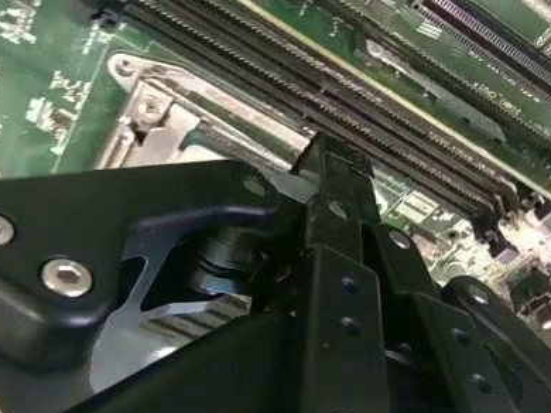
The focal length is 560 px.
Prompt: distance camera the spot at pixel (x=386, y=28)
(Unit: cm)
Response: approximately 15.8 centimetres

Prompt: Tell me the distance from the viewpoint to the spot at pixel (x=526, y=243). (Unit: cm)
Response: approximately 17.9 centimetres

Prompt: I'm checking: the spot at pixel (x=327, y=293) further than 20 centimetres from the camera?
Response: no

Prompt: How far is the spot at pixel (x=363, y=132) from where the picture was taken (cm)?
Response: approximately 18.0 centimetres

